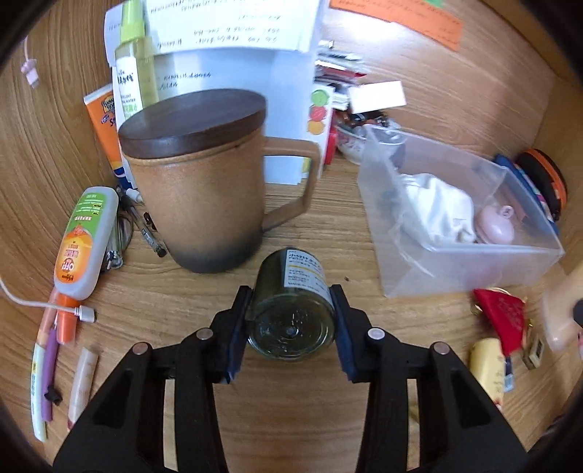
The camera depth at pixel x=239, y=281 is 16.5 centimetres.
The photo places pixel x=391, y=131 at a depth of 20.7 centimetres.
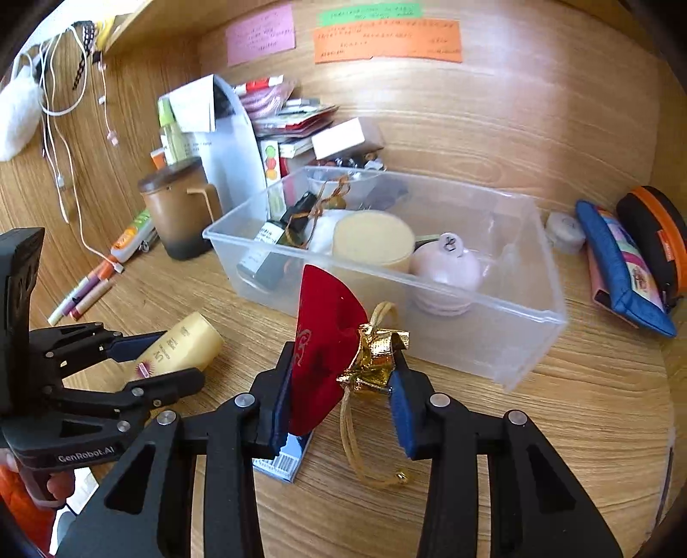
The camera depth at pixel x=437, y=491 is 4.3 centimetres.
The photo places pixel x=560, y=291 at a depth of 11.0 centimetres.
